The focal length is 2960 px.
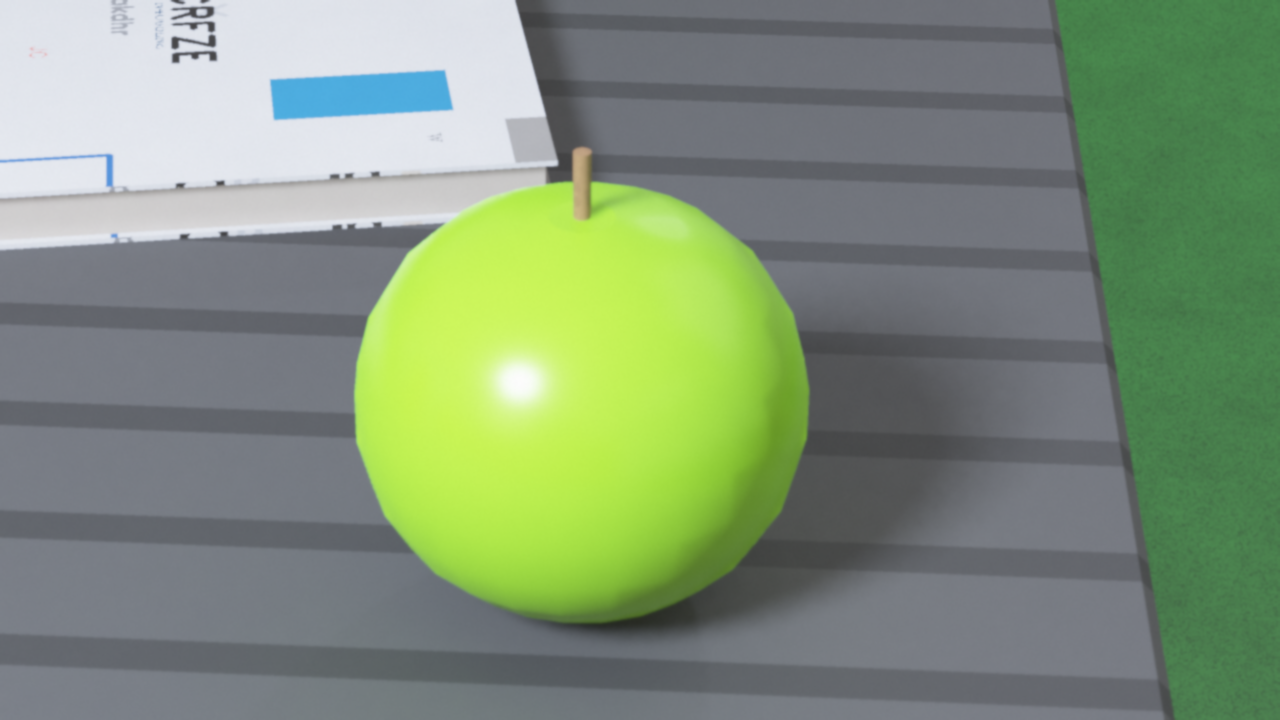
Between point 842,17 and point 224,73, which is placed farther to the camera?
point 842,17

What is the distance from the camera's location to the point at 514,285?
0.401 metres

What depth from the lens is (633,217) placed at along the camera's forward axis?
41.2cm

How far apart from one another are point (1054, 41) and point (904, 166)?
6.5 centimetres

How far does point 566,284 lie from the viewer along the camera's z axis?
400 mm

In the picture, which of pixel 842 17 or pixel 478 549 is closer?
pixel 478 549

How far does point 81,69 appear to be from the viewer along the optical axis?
0.560m

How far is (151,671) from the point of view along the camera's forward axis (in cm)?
42.0

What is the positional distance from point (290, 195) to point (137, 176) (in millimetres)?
27

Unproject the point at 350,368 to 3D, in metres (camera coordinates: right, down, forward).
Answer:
(-0.048, 0.001, 0.491)

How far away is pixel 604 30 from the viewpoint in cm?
60.4

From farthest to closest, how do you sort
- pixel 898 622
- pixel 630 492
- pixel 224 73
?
pixel 224 73, pixel 898 622, pixel 630 492

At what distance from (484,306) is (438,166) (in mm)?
131

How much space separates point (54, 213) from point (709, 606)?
15.7 centimetres

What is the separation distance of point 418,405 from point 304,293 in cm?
11.4

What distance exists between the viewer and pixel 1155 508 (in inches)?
66.63

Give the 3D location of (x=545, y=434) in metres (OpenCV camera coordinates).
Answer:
(-0.013, 0.010, 0.395)

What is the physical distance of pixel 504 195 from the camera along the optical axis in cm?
42.4

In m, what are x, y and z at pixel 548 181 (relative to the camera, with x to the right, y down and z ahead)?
(-0.017, -0.033, 0.546)

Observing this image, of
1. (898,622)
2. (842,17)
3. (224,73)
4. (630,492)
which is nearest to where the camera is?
(630,492)

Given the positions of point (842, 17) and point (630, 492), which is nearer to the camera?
point (630, 492)

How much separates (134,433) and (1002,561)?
13.9 cm

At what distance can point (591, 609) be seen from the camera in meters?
0.413
